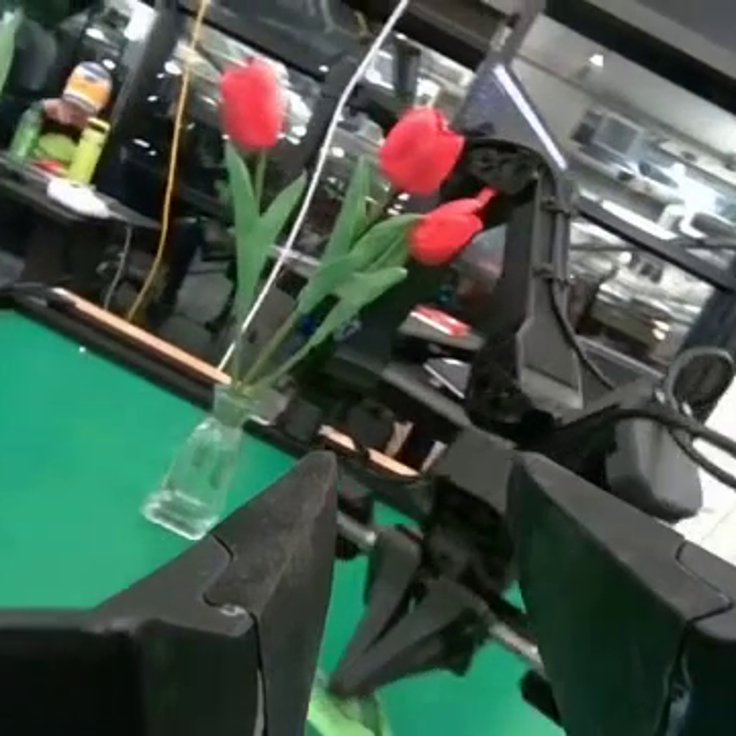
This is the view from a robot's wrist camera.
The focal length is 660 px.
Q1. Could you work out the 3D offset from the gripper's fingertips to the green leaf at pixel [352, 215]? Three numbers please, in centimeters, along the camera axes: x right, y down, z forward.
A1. (-0.7, -11.7, 29.8)

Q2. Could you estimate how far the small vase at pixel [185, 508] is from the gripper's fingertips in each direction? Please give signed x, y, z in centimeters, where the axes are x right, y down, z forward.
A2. (-13.3, 8.2, 39.1)

